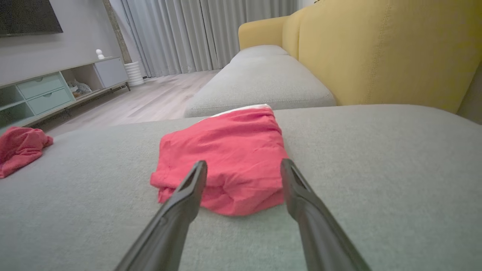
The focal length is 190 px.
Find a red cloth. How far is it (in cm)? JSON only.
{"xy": [235, 139], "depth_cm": 23.2}
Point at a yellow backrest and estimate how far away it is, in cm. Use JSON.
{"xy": [389, 51], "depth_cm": 46.3}
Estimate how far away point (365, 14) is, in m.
0.49
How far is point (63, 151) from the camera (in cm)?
39.3
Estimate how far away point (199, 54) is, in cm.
339.6
